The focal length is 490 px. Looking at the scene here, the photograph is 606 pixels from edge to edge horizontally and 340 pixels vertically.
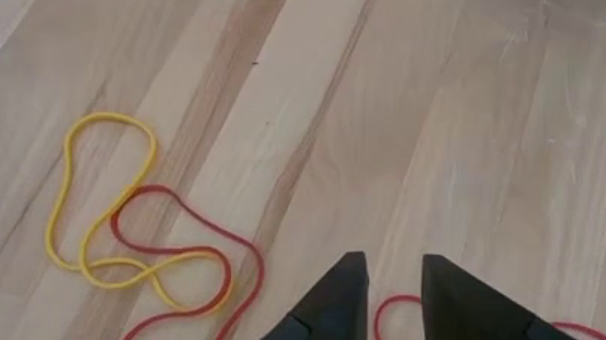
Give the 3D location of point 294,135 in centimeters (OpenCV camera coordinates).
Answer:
(-0.3, -1.7, 24.1)

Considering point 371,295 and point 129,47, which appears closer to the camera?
point 371,295

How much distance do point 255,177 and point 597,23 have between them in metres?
0.193

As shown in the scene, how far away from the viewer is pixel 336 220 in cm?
22.1

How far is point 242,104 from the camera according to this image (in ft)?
0.828

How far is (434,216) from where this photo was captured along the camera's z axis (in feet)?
0.704

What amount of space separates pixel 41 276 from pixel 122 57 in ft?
0.391

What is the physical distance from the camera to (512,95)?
0.233 meters

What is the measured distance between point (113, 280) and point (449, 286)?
0.180 metres

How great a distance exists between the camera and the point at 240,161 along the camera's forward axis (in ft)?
0.786

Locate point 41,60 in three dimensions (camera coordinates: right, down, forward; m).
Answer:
(-0.141, -0.059, 0.281)

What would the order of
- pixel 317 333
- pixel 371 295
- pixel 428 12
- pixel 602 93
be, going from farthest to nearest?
pixel 428 12 > pixel 602 93 > pixel 371 295 > pixel 317 333

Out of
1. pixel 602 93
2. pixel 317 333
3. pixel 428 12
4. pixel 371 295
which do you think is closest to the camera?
pixel 317 333

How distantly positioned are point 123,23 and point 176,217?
4.81 inches

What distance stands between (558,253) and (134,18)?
0.251 meters

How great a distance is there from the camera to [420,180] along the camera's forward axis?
0.222 metres

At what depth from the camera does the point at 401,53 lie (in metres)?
0.251

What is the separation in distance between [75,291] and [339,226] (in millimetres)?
121

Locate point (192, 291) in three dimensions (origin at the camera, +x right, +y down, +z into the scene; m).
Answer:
(-0.048, 0.054, 0.217)

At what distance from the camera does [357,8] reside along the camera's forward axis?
267 mm

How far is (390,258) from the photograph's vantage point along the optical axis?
21.0 cm

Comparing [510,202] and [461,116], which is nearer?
[510,202]

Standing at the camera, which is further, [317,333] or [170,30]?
[170,30]
